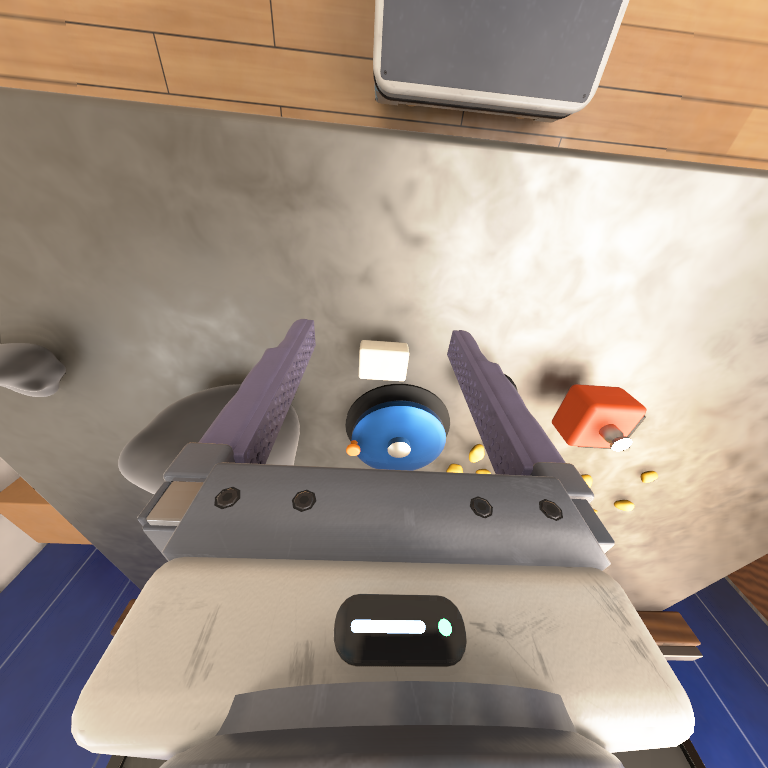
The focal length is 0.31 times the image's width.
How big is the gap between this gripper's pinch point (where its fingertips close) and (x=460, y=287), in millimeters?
260

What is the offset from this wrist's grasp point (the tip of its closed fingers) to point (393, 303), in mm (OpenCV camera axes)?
(14, -87, 225)

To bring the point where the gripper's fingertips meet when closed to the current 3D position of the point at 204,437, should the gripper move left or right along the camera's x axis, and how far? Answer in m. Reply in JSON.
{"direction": "left", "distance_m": 0.052}

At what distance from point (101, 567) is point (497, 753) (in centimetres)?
225.5

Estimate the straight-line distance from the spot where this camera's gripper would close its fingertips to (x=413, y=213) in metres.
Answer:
0.24

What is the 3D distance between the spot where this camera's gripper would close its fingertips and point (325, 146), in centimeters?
26.8

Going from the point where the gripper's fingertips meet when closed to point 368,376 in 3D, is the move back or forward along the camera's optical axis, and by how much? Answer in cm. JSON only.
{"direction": "forward", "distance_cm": 23.6}

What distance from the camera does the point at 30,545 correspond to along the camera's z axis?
1.45 m

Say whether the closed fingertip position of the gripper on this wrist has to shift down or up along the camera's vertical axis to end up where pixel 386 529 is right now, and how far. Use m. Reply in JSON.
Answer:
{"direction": "down", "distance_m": 0.056}

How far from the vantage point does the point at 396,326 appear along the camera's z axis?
1.349 ft

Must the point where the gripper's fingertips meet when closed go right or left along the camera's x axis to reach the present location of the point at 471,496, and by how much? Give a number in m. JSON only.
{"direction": "right", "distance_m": 0.020}

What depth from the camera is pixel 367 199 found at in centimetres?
32.1

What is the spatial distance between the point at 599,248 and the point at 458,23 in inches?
27.43

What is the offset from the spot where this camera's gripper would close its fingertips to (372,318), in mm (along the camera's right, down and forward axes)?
(-16, -68, 238)

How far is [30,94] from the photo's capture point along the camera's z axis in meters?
0.27

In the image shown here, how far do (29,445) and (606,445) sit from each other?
1.06m

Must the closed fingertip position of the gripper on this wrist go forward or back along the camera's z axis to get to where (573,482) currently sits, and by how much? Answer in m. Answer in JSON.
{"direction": "back", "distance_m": 0.090}

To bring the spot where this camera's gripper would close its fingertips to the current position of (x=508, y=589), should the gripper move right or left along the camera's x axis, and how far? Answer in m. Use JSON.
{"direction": "right", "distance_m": 0.021}

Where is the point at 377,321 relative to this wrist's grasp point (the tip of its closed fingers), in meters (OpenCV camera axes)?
(-0.009, -0.065, 0.241)

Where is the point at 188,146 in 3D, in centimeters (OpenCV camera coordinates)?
(-20.9, -25.4, 29.4)
